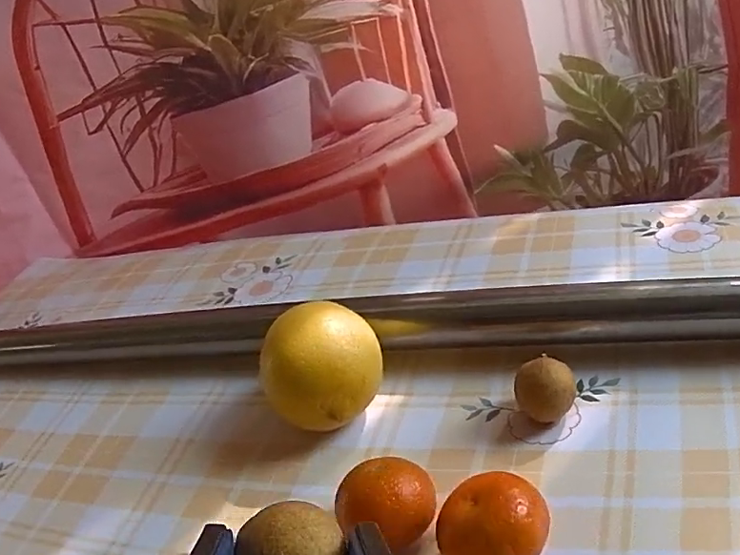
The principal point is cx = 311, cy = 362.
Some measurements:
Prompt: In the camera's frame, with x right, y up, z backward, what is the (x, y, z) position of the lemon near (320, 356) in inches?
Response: (0.5, 0.3, -11.9)

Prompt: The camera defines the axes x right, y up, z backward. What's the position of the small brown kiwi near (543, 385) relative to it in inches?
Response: (4.0, -0.2, -10.8)

